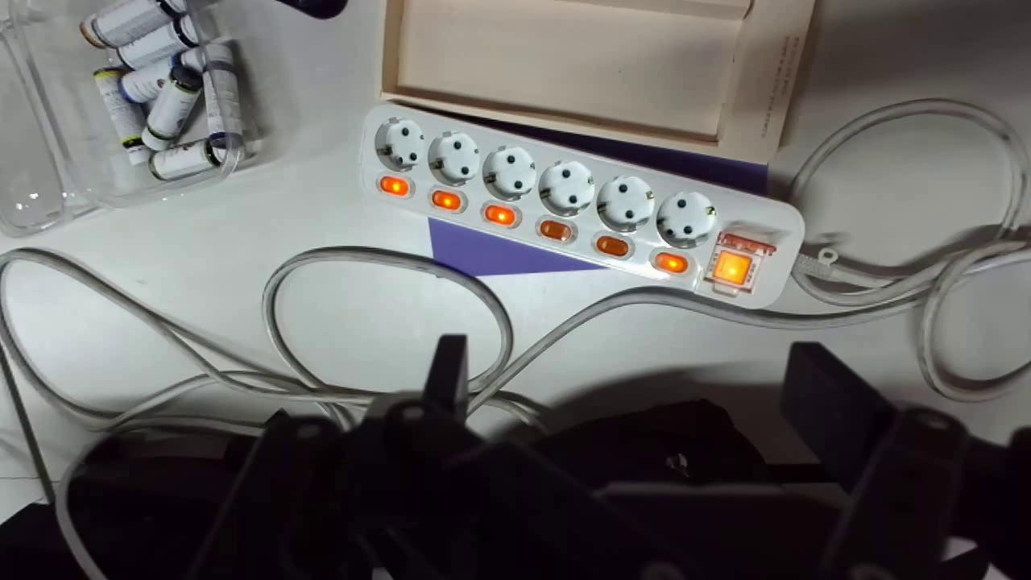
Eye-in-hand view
The white plastic power strip measures 7.2 centimeters across.
Taking its longest dimension, the white plastic power strip measures about 31.2 centimeters.
The camera sees the white plastic power strip at a depth of 41.5 centimeters.
